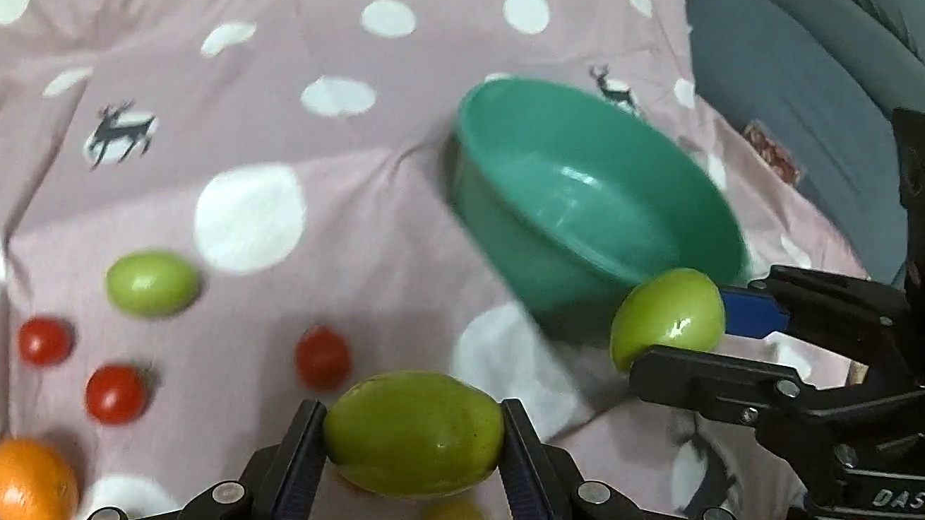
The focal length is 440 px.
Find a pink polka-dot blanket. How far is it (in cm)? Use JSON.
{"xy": [234, 83], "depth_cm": 34.7}
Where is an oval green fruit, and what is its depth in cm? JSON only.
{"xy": [402, 434], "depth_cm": 9.4}
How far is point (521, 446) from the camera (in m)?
0.09
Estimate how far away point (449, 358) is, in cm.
21.0
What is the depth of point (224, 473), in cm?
16.9
